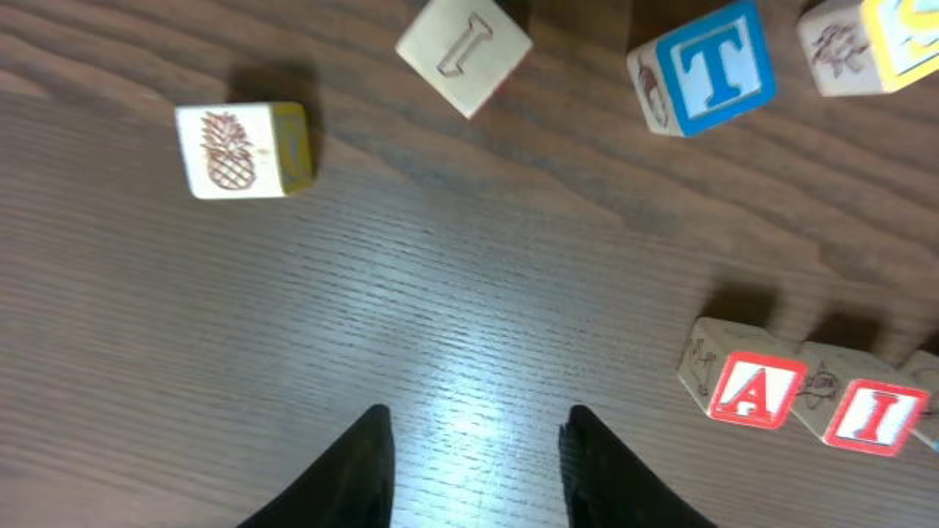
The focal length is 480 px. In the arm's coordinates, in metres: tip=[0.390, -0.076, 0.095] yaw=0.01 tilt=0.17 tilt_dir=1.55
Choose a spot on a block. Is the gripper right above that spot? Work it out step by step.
Block: at (464, 44)
Going straight down, the gripper lands at: (469, 276)
Offset right in the picture ≈ -0.002 m
Offset up in the picture ≈ 0.082 m
Picture right, in the arm's axes = (cos(yaw), sin(yaw)) = (cos(0.01), sin(0.01)) = (1.000, 0.010)
Picture up, in the arm's axes = (-sin(yaw), cos(yaw)) = (-0.010, 1.000)
Move = offset right * picture right + offset up * picture up = -0.002 * (1.000, 0.010) + 0.082 * (-0.010, 1.000) = (-0.003, 0.082) m
New position = tip + move = (0.390, -0.076) + (-0.003, 0.082) = (0.387, 0.006) m
Length of the move = sqrt((-0.003)^2 + 0.082^2) = 0.082 m
Lined up (within 0.02 m)? 0.082 >= 0.02, so no
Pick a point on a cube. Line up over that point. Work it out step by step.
Cube: at (242, 140)
Going straight down, the gripper lands at: (469, 276)
Offset right in the picture ≈ -0.072 m
Offset up in the picture ≈ 0.054 m
Picture right, in the arm's axes = (cos(yaw), sin(yaw)) = (cos(0.01), sin(0.01)) = (1.000, 0.010)
Picture up, in the arm's axes = (-sin(yaw), cos(yaw)) = (-0.010, 1.000)
Move = offset right * picture right + offset up * picture up = -0.072 * (1.000, 0.010) + 0.054 * (-0.010, 1.000) = (-0.073, 0.053) m
New position = tip + move = (0.390, -0.076) + (-0.073, 0.053) = (0.317, -0.023) m
Length of the move = sqrt((-0.073)^2 + 0.053^2) = 0.090 m
Lined up before moving (within 0.02 m)? 0.090 >= 0.02, so no
